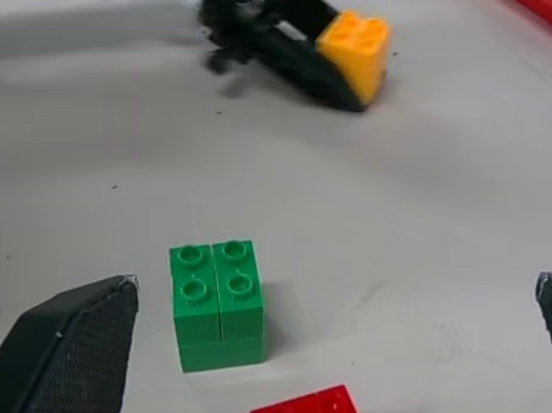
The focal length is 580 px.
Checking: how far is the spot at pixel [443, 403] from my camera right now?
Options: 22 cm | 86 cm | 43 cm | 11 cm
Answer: 22 cm
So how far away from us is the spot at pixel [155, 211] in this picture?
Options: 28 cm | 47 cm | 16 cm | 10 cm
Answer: 28 cm
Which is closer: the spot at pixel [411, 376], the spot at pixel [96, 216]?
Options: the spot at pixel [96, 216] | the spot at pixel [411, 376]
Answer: the spot at pixel [411, 376]
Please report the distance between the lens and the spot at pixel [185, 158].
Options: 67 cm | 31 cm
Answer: 31 cm
